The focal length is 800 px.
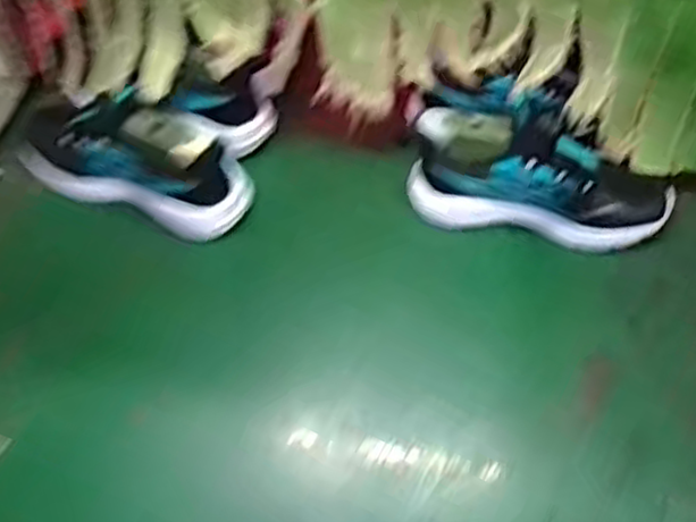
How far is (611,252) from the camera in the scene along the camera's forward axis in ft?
2.611

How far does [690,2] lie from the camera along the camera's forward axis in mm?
656

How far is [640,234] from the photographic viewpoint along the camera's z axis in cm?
78.1

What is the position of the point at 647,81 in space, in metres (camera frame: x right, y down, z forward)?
(0.283, -0.170, 0.732)

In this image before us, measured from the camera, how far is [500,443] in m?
0.712

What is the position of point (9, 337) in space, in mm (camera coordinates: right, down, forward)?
(-318, 72, 799)

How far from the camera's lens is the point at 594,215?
76.8cm

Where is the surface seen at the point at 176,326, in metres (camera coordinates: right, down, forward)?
(-0.163, 0.062, 0.794)

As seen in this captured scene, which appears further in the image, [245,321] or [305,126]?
[305,126]

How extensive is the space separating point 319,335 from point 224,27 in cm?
31.3

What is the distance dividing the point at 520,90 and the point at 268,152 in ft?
0.952

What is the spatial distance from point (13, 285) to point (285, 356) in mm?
279

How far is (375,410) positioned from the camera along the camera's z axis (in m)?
0.741

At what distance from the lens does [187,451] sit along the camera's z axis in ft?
2.428

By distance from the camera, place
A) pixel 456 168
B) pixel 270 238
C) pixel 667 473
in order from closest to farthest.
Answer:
pixel 667 473
pixel 456 168
pixel 270 238

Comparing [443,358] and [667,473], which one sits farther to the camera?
[443,358]

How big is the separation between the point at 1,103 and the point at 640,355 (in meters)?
0.729

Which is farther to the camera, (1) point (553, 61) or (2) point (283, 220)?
(2) point (283, 220)

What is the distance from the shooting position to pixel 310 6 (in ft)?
2.442

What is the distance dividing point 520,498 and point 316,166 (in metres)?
0.409

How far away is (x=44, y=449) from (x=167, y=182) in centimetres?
27.1

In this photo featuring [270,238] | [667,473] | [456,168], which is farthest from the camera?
[270,238]

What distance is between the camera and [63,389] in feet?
2.550
